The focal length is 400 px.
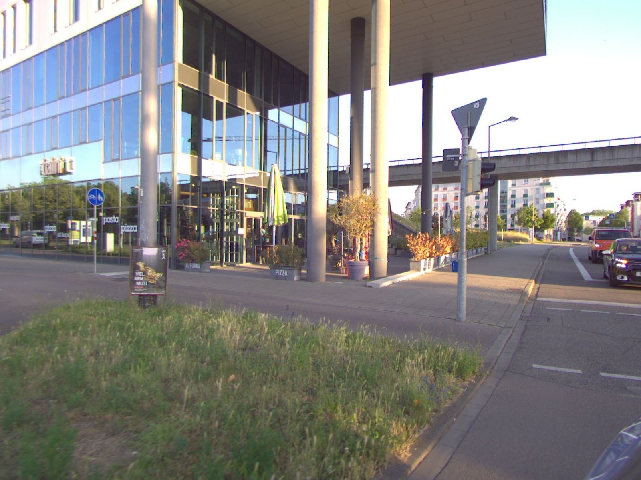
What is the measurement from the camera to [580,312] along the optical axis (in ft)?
27.1

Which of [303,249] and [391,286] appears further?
[303,249]

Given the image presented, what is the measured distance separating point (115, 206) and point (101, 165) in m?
48.9

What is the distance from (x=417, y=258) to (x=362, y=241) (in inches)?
86.1

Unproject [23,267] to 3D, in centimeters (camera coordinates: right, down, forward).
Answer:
(-1199, 106, 1586)

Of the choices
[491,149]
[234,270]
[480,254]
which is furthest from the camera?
[491,149]

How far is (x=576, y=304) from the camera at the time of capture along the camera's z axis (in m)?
9.15

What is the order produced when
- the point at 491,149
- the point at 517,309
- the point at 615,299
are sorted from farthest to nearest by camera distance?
1. the point at 491,149
2. the point at 615,299
3. the point at 517,309

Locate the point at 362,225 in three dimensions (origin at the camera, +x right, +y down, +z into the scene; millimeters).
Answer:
(1329, -452, 12518)

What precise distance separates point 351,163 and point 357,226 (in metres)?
5.25

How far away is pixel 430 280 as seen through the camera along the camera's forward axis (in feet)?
39.8

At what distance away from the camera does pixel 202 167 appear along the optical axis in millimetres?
16692

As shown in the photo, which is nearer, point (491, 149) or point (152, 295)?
point (152, 295)

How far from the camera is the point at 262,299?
347 inches

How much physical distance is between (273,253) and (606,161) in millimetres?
24394

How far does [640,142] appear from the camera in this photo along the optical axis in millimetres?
25022

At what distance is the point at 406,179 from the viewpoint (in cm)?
3349

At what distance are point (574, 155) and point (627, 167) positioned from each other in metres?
3.85

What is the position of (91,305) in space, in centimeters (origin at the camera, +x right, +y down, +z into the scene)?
(-419, 115, 722)

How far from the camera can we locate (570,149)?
88.4 feet

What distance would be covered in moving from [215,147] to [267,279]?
25.1ft

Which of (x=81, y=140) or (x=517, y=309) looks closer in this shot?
(x=517, y=309)

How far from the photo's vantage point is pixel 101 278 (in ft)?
38.0
